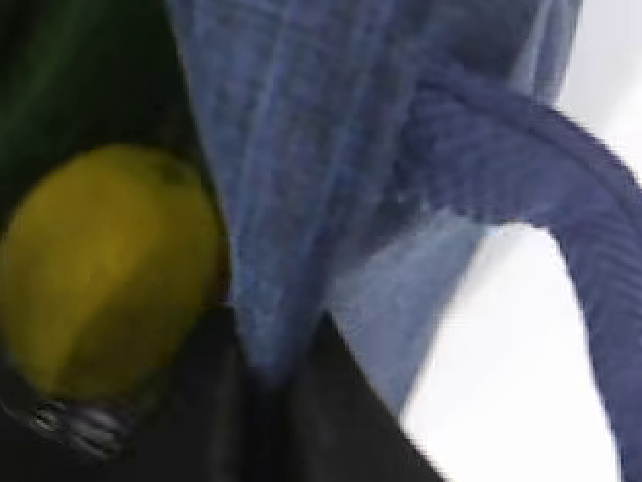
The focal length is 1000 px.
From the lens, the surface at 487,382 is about 12.4 in away.
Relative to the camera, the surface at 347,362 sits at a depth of 4.1 in.
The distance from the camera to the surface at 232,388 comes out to 3.9 in.
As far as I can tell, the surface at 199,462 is 3.4 in from the camera.
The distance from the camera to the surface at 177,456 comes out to 3.4 in.
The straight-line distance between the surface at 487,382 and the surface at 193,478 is 9.5 in.
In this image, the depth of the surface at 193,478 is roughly 3.3 in.
